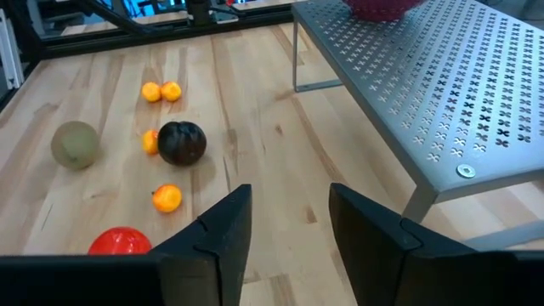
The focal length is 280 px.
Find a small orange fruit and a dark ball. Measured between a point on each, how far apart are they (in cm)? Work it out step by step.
Small orange fruit: at (167, 195), depth ≈ 30.3 cm
Dark ball: at (182, 137), depth ≈ 32.9 cm
Difference in the image plane ≈ 6.7 cm
Depth difference = 32.9 - 30.3 = 2.6 cm
Total distance = sqrt(difference in the image plane^2 + depth difference^2) = sqrt(6.7^2 + 2.6^2) = 7.2 cm
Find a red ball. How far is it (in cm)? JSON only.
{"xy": [121, 241], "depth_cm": 24.7}
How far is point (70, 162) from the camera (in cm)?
34.6
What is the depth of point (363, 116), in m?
0.415
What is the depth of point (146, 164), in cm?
37.0
